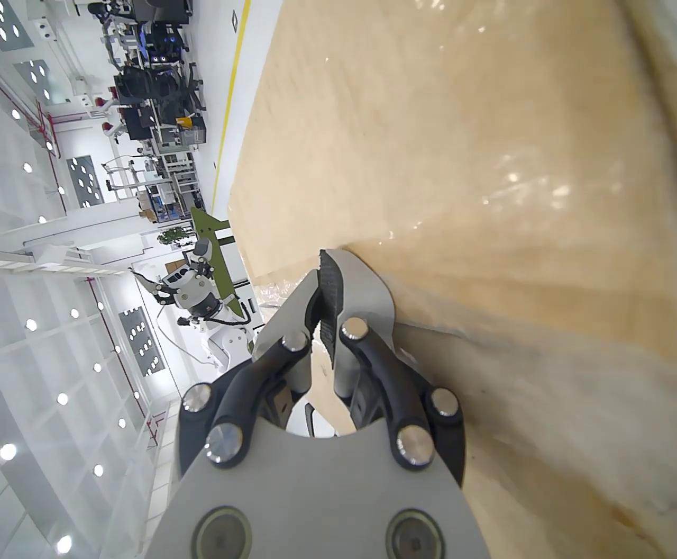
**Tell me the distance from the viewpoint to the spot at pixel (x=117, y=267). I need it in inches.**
Depth: 200.0 in.

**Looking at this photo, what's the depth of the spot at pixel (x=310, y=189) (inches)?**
Close to 5.3 in.

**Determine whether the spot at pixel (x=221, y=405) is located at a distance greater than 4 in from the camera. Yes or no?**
No.

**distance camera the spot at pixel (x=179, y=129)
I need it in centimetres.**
It's about 316.5 cm away.

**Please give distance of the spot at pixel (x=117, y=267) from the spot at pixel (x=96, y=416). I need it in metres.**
Looks like 2.879 m.

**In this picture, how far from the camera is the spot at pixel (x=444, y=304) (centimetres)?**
8.3 cm.

